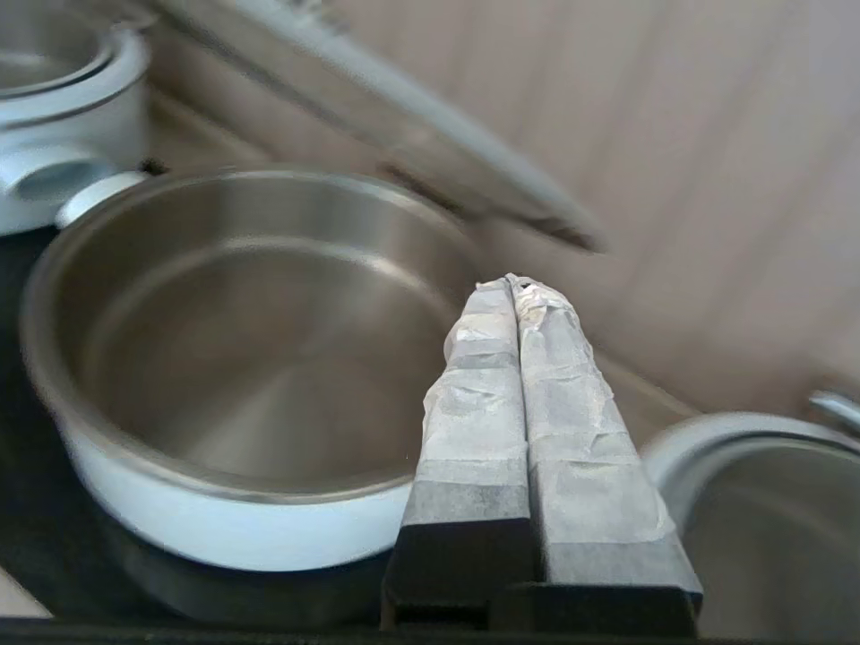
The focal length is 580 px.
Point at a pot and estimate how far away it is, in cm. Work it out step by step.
Location: (251, 359)
Opposite edges: (152, 597), (292, 170)
Span in the image = √((292 − 152)² + (597 − 170)²) = 449 px
Actual span ≈ 34.3 cm
Depth = focal length × actual span / span in the image = 580 × 34.3 / 449 = 44.3 cm
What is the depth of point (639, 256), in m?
0.50
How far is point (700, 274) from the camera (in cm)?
47.7
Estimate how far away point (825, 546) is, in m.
0.43
